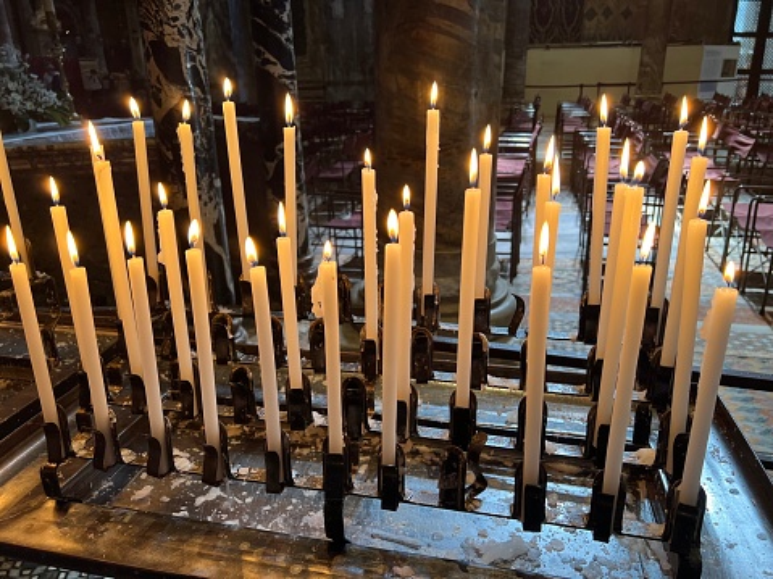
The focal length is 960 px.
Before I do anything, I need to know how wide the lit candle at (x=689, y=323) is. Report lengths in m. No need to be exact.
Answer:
About 0.02 m
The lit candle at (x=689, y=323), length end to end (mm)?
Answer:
About 227 mm
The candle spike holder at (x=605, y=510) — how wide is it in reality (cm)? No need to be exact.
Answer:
About 2 cm
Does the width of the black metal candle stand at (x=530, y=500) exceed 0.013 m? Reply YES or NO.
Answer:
YES
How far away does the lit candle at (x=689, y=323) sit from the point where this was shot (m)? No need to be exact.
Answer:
About 0.75 m
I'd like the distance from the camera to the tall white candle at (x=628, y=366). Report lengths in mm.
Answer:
About 712 mm
